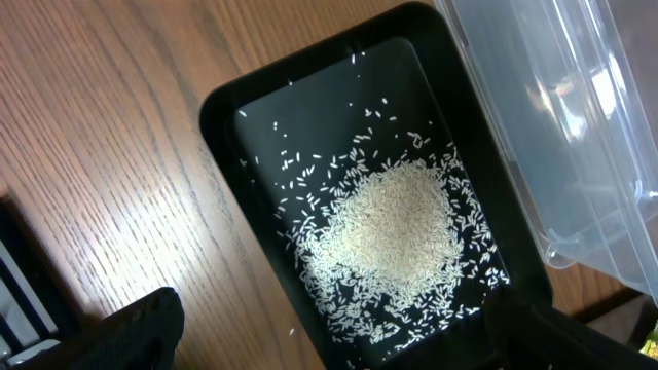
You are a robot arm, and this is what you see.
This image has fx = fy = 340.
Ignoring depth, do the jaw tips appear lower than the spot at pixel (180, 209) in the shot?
Yep
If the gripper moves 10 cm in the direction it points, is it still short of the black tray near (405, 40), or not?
Yep
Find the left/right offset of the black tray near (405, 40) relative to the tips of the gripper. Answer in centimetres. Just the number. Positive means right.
+5.9
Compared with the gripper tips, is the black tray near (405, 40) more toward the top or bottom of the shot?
Top
